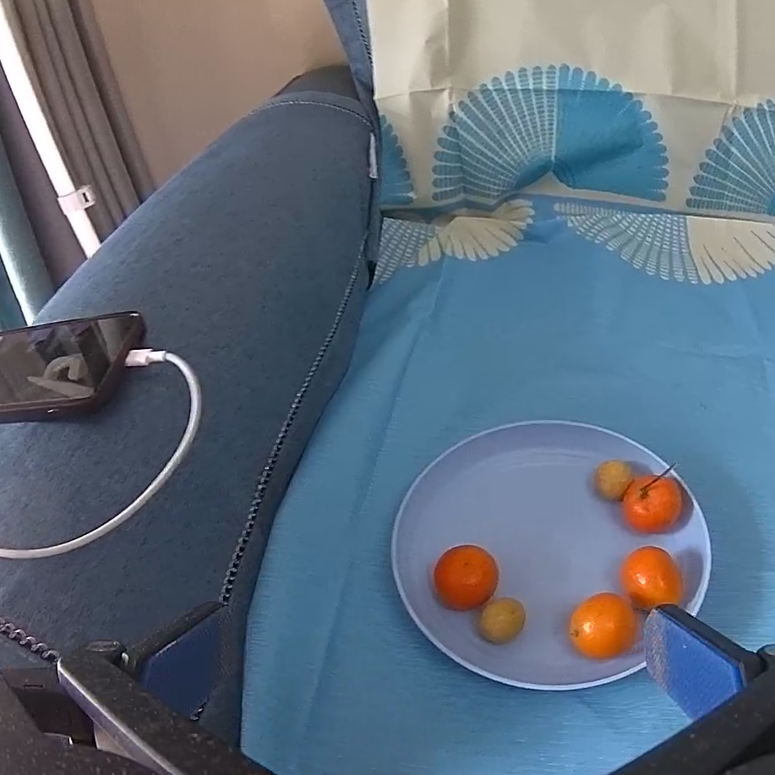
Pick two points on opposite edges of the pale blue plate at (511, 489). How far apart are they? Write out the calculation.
Physical size ≈ 19.9 cm
Edges: (391, 556), (710, 556)
Apparent size = 710 − 391 = 319 px
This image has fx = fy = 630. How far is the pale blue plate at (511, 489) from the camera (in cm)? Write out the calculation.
Depth = focal length × physical size / apparent size = 630 × 19.9 / 319 = 39.3 cm
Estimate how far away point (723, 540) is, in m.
0.396
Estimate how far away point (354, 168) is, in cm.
59.2
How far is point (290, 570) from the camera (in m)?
0.377
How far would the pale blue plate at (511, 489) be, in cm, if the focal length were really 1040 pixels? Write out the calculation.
Depth = focal length × physical size / apparent size = 1040 × 19.9 / 319 = 64.9 cm
